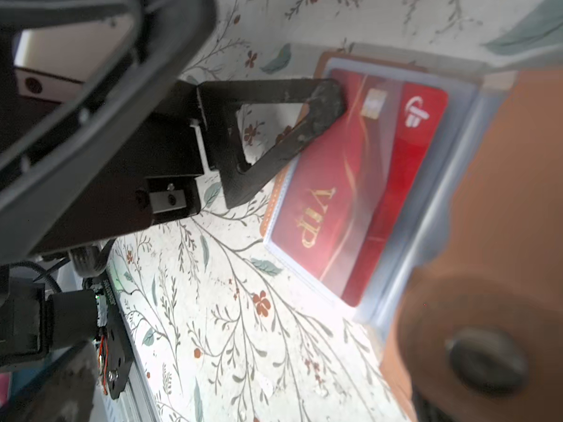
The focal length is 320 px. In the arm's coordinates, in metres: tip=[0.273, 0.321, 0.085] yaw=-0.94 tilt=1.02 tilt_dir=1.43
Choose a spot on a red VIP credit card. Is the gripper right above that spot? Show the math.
Red VIP credit card: at (348, 195)
Going straight down, the gripper lands at: (251, 359)
Offset right in the image ≈ -0.001 m
Offset up in the image ≈ 0.050 m
Image right, in the arm's axes = (cos(yaw), sin(yaw)) = (cos(-0.94), sin(-0.94)) = (0.590, -0.808)
Image up, in the arm's axes = (-sin(yaw), cos(yaw)) = (0.808, 0.590)
Move = offset right × image right + offset up × image up = -0.001 × (0.590, -0.808) + 0.050 × (0.808, 0.590) = (0.040, 0.030) m
Goal = tip + move = (0.273, 0.321) + (0.040, 0.030) = (0.313, 0.351) m
Distance to move = √(0.040² + 0.030²) = 0.050 m
Lined up (within 0.02 m)? 0.050 ≥ 0.02, so no
